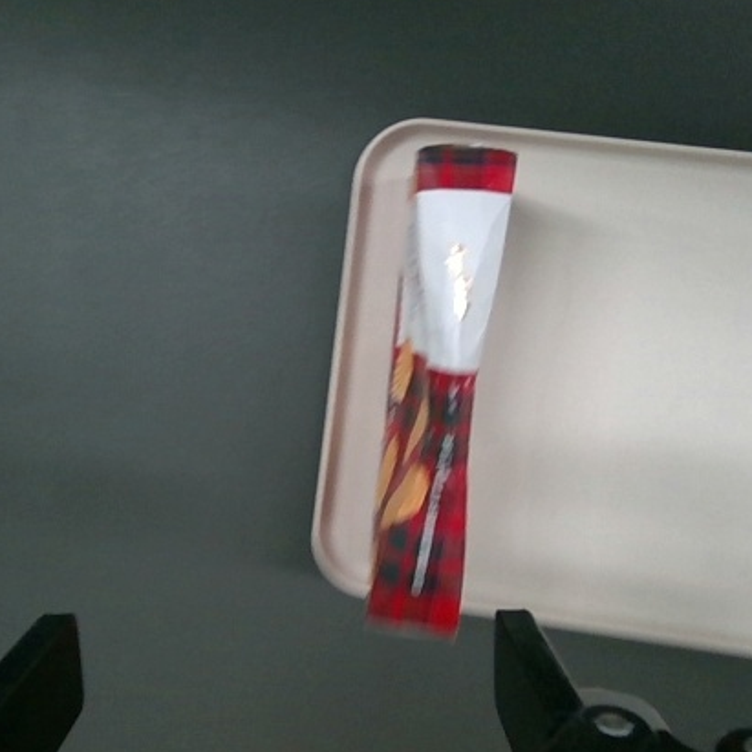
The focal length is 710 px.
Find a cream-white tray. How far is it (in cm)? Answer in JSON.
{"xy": [696, 401], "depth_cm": 38.2}
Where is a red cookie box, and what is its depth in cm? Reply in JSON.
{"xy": [440, 440], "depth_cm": 29.8}
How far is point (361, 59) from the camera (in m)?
0.380
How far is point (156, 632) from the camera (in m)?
0.441
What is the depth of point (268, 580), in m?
0.428
